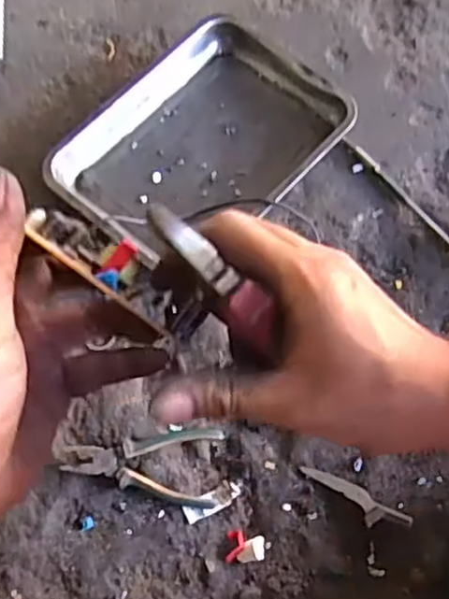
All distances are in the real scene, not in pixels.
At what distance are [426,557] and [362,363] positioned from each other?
513mm

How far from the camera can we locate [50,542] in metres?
0.749

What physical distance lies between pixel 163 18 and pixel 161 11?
12mm

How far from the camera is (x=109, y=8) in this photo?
3.472 feet

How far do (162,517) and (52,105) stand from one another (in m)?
0.591

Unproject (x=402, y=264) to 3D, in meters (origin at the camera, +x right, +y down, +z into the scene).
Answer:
(0.227, -0.043, 0.848)

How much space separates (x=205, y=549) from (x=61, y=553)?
0.155 metres

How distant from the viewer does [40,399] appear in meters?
0.347

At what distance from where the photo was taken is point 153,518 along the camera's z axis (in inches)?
29.74

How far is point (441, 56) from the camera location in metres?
0.965

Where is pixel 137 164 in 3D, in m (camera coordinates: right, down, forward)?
(-0.111, -0.174, 0.936)

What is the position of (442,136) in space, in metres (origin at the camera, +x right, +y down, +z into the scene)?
(0.296, -0.219, 0.910)

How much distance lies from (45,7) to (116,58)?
0.145m

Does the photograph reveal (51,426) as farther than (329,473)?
No

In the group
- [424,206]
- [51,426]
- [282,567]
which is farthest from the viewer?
[424,206]

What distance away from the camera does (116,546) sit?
746 mm

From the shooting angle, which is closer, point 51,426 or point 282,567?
point 51,426

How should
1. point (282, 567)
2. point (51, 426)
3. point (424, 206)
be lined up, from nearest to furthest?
point (51, 426), point (282, 567), point (424, 206)

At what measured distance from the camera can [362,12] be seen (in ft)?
3.298

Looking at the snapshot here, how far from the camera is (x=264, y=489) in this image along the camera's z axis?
0.759m

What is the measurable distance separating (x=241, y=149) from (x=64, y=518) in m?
0.511

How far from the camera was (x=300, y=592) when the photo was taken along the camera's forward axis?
703mm
